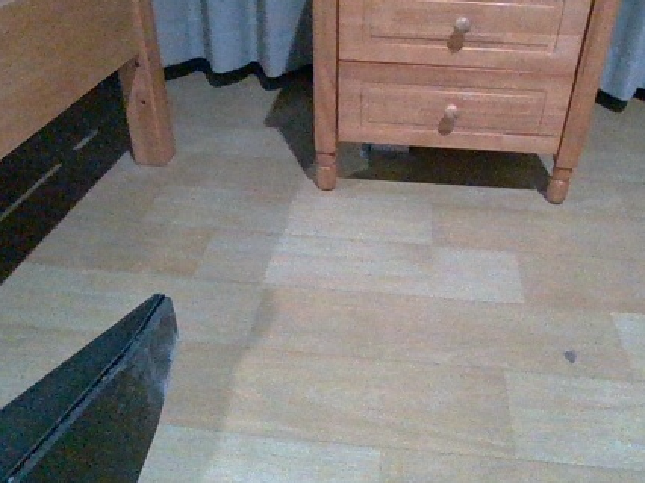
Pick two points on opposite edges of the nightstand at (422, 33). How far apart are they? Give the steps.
Real size ~ 43.3 cm
Edges: (314, 27), (607, 44)
Apparent size = sqrt((607 - 314)**2 + (44 - 27)**2) = 293 px
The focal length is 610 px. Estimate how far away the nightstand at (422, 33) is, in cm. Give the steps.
Depth = focal length * real size / apparent size = 610 * 43.3 / 293 = 90.1 cm
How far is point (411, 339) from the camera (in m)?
0.79
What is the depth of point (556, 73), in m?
0.92
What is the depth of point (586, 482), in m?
0.61
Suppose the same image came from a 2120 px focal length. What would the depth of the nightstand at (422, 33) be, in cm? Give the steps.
Depth = focal length * real size / apparent size = 2120 * 43.3 / 293 = 313.3 cm
